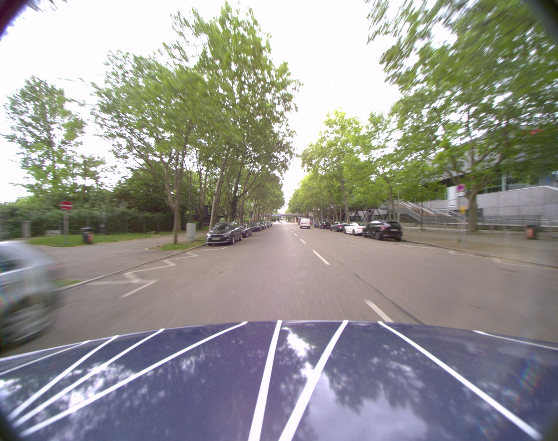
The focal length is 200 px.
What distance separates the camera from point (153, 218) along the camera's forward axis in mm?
23786

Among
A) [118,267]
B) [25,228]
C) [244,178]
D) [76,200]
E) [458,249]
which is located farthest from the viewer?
[244,178]

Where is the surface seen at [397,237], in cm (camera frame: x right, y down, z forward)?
(891, 113, 1486)

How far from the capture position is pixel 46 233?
1619cm

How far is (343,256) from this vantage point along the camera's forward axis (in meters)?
8.37

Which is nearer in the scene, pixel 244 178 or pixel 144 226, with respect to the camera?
pixel 144 226

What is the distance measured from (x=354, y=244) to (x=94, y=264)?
1313 centimetres

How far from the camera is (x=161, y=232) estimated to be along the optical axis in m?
23.1

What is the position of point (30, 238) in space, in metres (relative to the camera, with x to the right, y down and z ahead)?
(-18.80, 1.18, 14.77)

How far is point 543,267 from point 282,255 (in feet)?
31.9

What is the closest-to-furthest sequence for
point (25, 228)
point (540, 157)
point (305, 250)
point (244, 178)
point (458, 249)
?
point (305, 250), point (458, 249), point (540, 157), point (25, 228), point (244, 178)

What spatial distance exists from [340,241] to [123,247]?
47.5ft

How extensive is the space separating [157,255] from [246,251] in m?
4.49

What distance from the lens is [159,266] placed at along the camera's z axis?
7870mm

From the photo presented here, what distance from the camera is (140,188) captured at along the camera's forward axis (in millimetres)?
24842

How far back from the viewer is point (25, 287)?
9.02 feet

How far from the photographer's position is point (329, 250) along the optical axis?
10.0m

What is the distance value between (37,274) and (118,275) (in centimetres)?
413

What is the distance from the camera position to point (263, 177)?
31065mm

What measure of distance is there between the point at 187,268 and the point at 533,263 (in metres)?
13.3

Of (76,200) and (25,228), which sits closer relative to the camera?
(25,228)

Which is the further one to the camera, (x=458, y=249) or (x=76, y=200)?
(x=76, y=200)

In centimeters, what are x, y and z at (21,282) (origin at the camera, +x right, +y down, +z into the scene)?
(-356, 82, 270)
